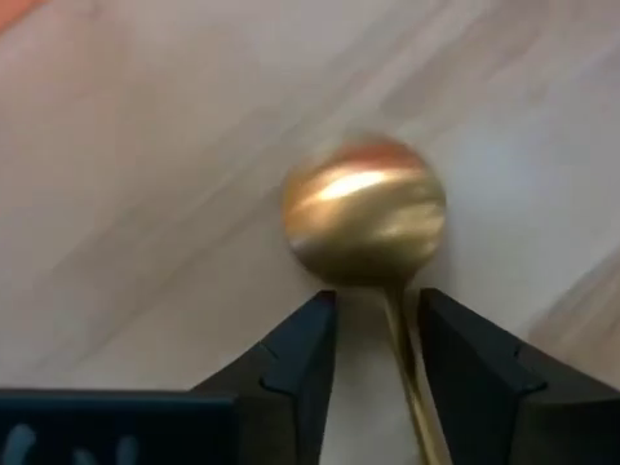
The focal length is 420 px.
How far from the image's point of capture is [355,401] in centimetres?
10.5

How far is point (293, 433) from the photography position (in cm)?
5.4

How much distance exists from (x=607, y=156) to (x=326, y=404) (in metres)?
0.094

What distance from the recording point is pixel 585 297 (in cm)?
10.3

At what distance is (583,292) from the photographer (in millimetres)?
103

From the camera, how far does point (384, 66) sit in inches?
4.08

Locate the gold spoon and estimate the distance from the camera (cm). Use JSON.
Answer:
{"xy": [368, 233], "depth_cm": 9.7}

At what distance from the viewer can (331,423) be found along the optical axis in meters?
0.106

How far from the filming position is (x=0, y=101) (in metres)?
0.107

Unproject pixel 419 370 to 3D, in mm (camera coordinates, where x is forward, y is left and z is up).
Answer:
(104, -28, -35)

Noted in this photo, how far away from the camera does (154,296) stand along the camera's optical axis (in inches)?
4.20

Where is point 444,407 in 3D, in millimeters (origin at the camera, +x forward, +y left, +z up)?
(85, -28, -37)

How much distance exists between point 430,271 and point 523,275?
0.96 inches

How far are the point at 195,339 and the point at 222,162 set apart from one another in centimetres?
4.5

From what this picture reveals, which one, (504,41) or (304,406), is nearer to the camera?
(304,406)

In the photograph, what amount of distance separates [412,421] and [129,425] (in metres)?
0.087

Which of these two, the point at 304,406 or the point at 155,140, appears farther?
the point at 155,140
